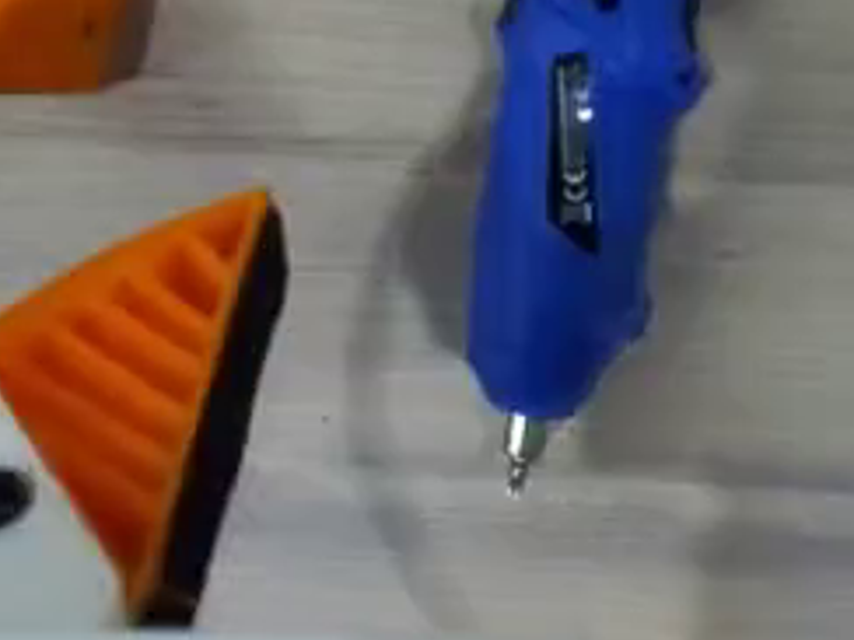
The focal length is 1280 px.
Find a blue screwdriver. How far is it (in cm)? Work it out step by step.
Pixel: (600, 75)
Edge pixels: (498, 52), (703, 80)
Span in the image = sqrt((703 - 498)**2 + (80 - 52)**2) = 207 px
Real span ~ 5.4 cm
Distance from the camera = focal length * real span / span in the image = 1280 * 5.4 / 207 = 33.4 cm
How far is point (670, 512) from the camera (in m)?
0.371
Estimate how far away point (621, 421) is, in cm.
37.0
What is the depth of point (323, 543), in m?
0.375
